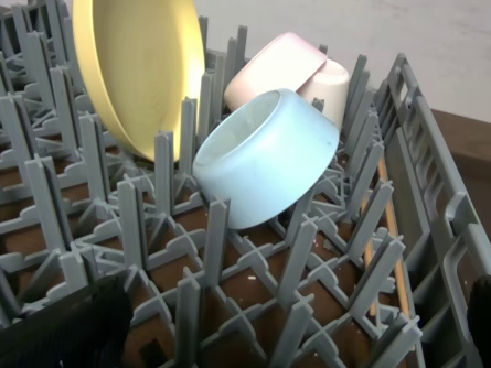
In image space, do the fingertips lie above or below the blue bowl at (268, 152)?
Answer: Below.
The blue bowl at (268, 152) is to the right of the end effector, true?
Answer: No.
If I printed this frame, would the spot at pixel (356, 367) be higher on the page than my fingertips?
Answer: No.
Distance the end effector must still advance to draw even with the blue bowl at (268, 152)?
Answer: Roughly 13.5 cm.
